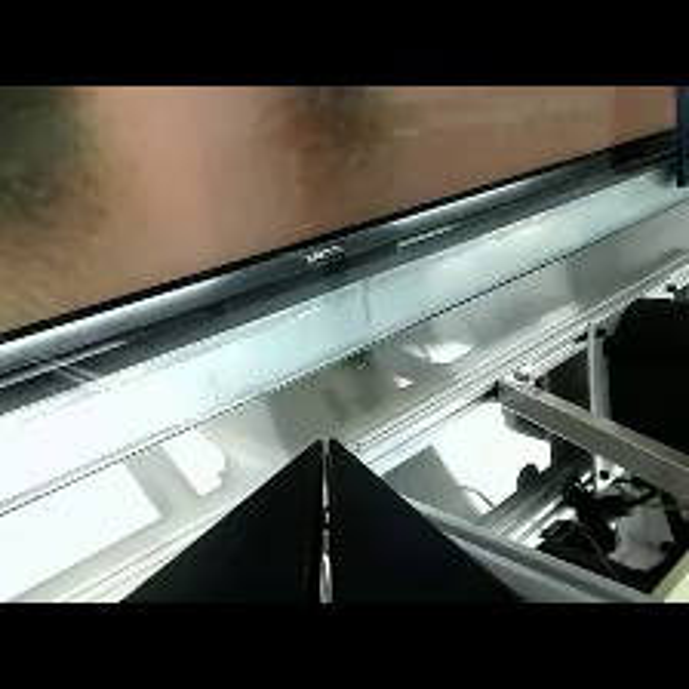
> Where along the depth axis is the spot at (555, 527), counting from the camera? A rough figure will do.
59 centimeters
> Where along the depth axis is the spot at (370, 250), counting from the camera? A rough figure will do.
45 centimeters
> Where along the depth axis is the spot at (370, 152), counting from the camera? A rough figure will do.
44 centimeters
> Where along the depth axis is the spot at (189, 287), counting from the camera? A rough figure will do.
37 centimeters
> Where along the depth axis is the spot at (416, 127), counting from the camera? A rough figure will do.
46 centimeters
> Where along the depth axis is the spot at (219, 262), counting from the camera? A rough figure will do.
38 centimeters
